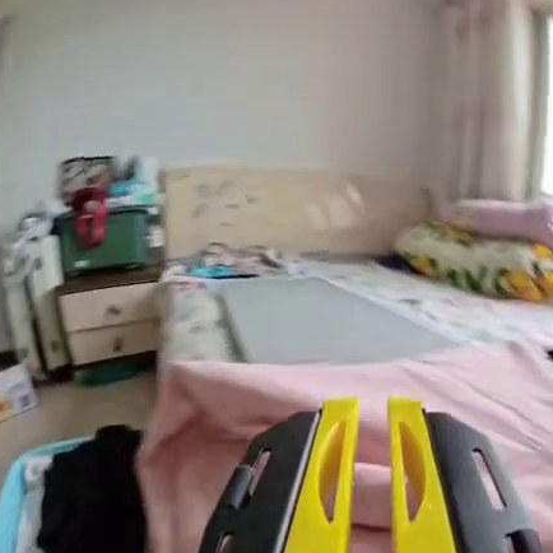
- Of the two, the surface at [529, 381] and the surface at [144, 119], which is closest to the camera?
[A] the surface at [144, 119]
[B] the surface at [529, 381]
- [B] the surface at [529, 381]
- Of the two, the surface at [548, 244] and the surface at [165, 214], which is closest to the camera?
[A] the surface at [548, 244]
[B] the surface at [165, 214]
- [A] the surface at [548, 244]
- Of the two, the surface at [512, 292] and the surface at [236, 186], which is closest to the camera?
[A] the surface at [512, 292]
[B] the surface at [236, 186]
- [A] the surface at [512, 292]
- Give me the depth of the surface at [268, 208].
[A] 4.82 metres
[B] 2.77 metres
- [B] 2.77 metres
